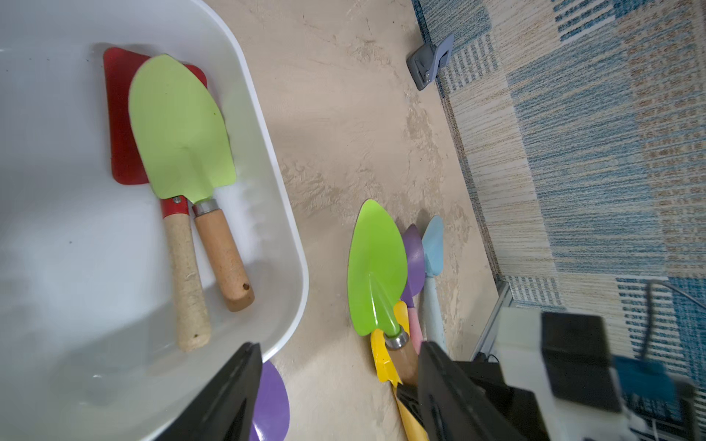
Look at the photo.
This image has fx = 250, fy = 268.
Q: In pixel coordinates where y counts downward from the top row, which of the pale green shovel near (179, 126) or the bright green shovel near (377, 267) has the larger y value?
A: the bright green shovel
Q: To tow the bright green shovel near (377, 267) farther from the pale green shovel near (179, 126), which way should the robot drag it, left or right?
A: right
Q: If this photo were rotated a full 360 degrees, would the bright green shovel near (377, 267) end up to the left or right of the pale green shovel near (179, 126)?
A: right
